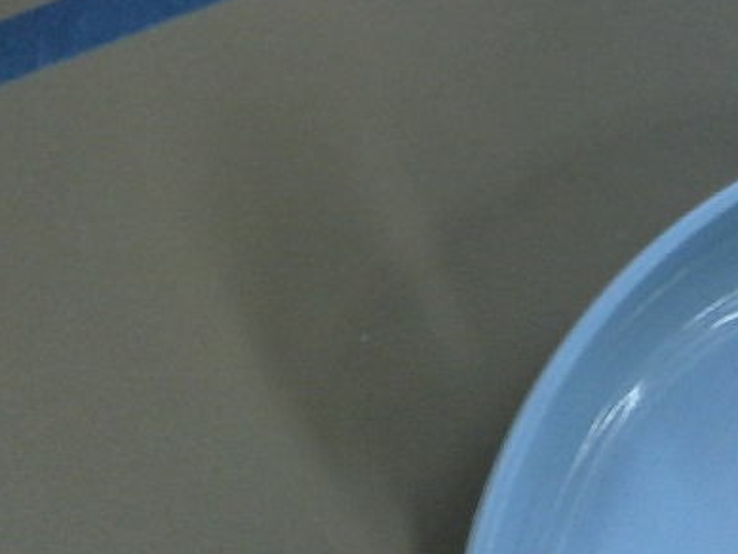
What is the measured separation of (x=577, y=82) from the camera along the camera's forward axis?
16.7 cm

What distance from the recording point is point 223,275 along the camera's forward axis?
0.16 metres

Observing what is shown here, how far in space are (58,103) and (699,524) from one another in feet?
0.46

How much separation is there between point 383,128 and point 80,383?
7.1 cm

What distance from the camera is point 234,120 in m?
0.16

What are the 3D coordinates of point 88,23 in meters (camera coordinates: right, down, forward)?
(-0.049, -0.045, 0.154)

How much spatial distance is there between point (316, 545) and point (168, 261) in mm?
60

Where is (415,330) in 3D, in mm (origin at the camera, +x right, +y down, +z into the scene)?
(9, 10, 167)

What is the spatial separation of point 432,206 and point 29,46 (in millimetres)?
77

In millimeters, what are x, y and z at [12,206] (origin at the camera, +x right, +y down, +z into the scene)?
(-62, -12, 155)

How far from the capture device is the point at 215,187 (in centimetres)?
16.0

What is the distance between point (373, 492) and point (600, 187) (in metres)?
0.07

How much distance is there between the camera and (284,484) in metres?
0.17

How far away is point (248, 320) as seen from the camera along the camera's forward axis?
0.534ft

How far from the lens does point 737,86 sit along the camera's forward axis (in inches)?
6.78

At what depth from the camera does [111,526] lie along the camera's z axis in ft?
0.53

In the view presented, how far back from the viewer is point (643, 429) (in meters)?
0.17
